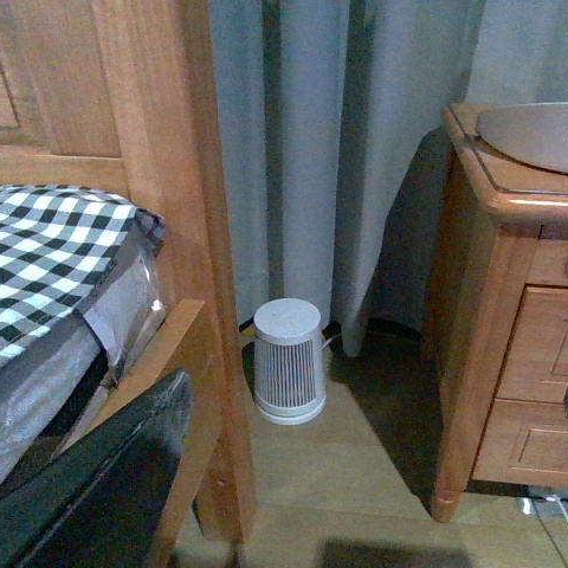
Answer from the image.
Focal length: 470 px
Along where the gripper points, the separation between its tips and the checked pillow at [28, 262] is 182 millimetres.
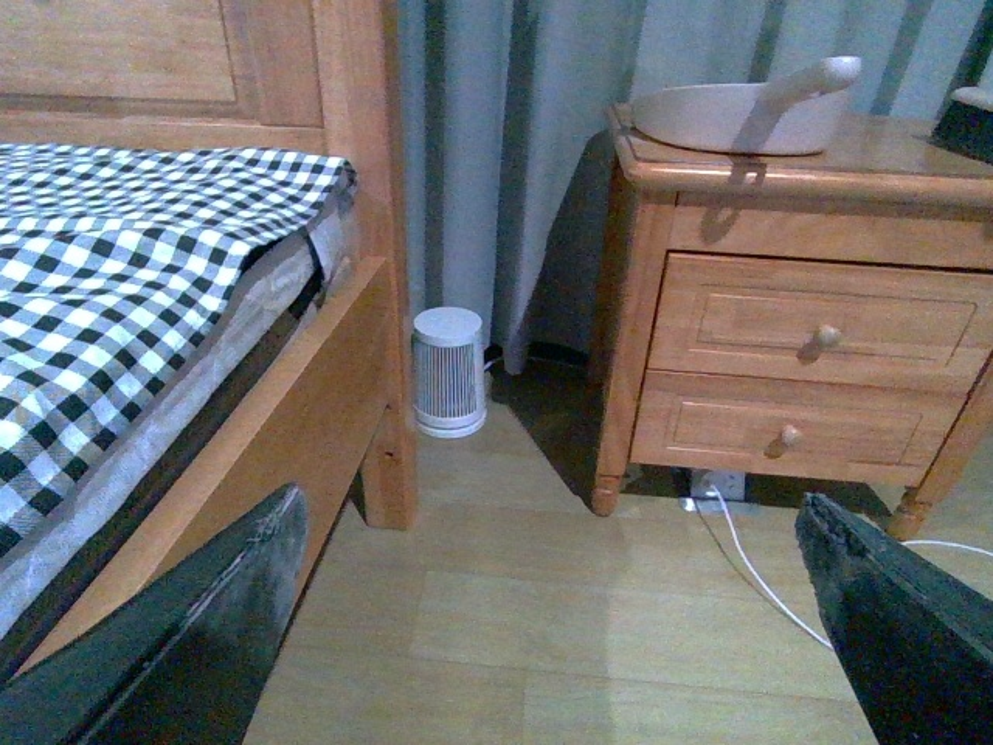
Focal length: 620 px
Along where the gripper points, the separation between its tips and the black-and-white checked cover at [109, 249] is 272 millimetres.
